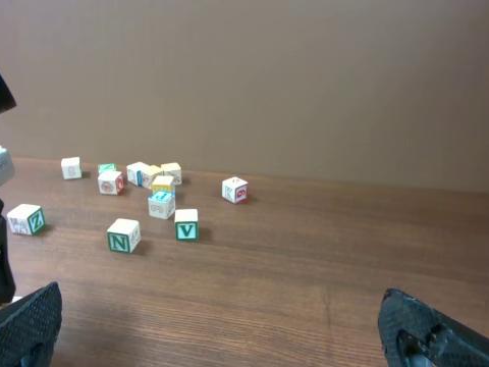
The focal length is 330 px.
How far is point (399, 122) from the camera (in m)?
0.56
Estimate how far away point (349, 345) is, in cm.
29.9
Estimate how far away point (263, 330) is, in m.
0.31
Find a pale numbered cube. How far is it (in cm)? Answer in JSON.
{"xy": [234, 185], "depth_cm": 53.1}
